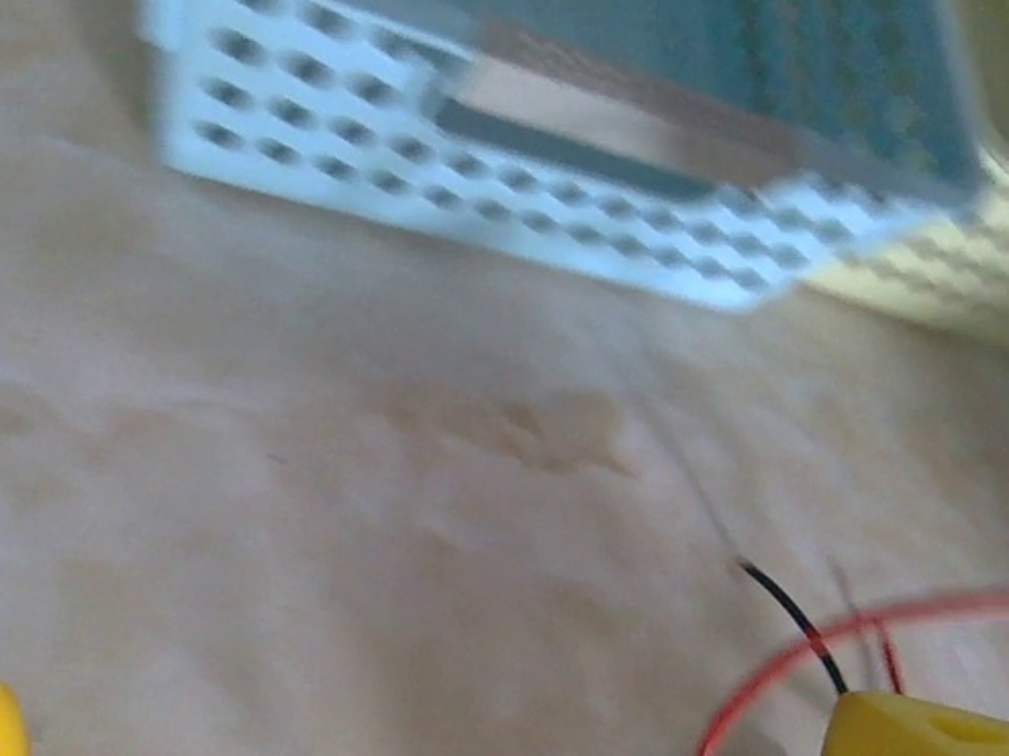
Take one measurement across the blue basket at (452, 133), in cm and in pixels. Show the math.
True size ~ 21.0 cm
Opposite edges: (156, 123), (975, 123)
Size in the image = 975 - 156 = 819 px
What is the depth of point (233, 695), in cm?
17.9
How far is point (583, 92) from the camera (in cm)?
15.8
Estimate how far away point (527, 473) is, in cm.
22.5
